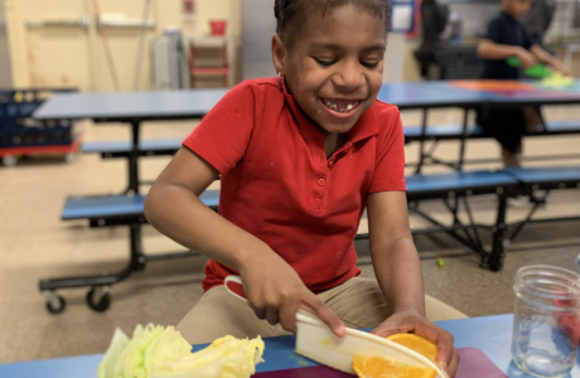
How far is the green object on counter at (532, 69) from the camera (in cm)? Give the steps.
Edge pixels: (505, 61), (551, 73)
Real size ~ 25.7 cm
Size in pixels = sqrt((551 - 505)**2 + (73 - 61)**2) = 48 px
Focal length ~ 530 px
Depth = focal length * real size / size in pixels = 530 * 25.7 / 48 = 283.8 cm
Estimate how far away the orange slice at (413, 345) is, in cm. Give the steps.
Edge pixels: (388, 336), (435, 359)
Real size ~ 6.3 cm
Size in pixels = sqrt((435 - 388)**2 + (359 - 336)**2) = 52 px
Depth = focal length * real size / size in pixels = 530 * 6.3 / 52 = 64.2 cm
